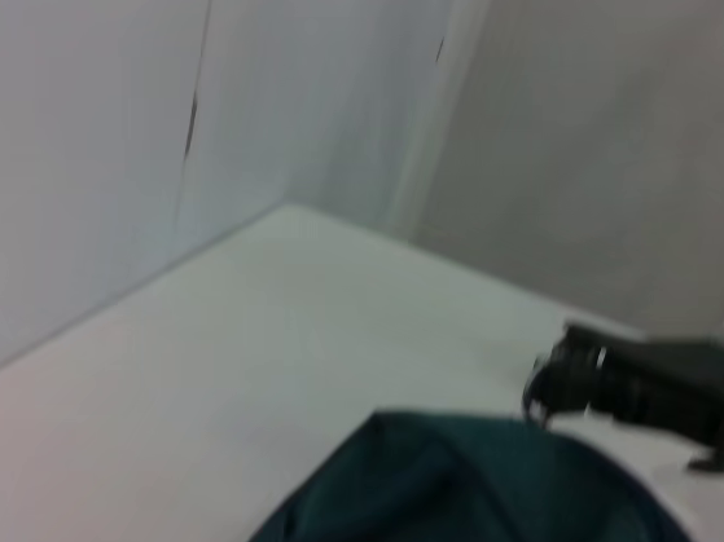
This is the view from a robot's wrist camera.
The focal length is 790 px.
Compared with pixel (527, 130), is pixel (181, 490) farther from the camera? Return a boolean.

false

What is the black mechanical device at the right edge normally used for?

It looks like a robot gripper, which is normally used for grasping and moving objects.

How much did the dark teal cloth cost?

The photo can't show what the cloth cost, so I can't tell.

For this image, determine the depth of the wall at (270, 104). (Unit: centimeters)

roughly 67.8 cm

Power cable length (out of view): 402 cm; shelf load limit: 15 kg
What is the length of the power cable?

The power cable is 402 cm long.

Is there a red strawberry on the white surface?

No, there isn't one.

